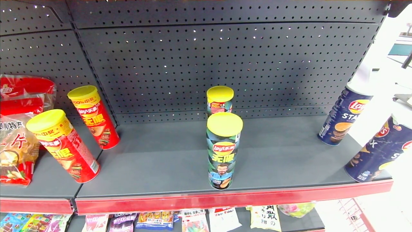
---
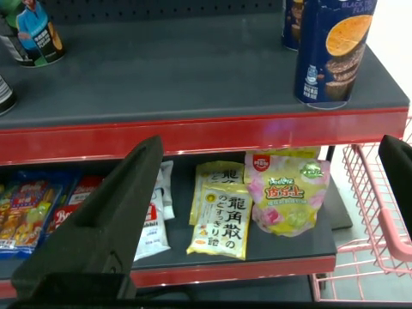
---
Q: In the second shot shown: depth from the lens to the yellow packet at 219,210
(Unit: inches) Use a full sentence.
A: The scene depth at the yellow packet at 219,210 is 26.8 in.
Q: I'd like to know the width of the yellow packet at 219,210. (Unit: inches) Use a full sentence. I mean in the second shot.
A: To fit around the yellow packet at 219,210, the fingers should spread 4.6 in.
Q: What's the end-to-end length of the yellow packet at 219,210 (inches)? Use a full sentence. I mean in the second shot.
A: Based on the photo, the length of the yellow packet at 219,210 is estimated at 6.9 in.
